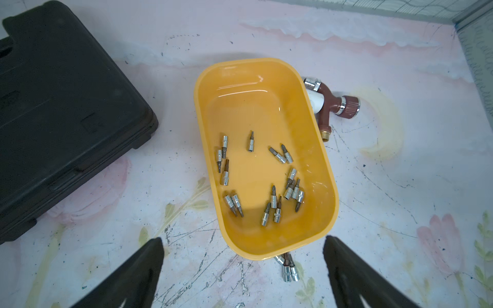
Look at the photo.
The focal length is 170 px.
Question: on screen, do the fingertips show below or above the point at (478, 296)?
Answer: above

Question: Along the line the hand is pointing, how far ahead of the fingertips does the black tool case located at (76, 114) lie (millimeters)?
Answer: 127mm

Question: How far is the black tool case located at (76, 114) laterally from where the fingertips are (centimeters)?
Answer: left 19cm

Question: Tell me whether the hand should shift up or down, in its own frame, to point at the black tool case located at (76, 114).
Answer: up

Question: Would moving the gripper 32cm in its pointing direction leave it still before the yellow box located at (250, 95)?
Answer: nope

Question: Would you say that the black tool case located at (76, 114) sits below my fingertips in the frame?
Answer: nope

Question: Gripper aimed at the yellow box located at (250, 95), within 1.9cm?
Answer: nope

